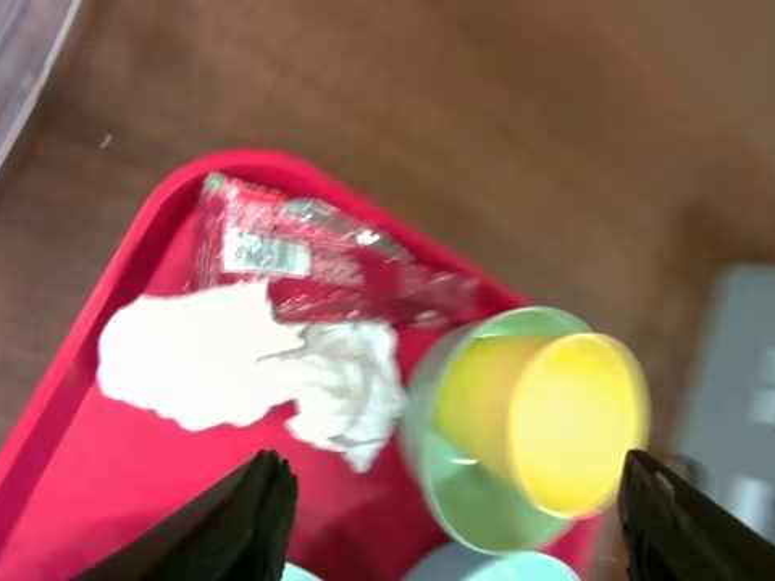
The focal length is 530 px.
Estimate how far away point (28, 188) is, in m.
0.187
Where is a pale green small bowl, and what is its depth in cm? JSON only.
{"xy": [491, 518], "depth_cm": 25.1}
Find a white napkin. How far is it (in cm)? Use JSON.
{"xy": [204, 363], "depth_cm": 19.2}
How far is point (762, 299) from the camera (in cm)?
39.6
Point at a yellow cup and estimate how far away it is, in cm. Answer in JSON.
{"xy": [544, 404], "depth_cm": 22.3}
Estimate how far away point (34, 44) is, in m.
0.183
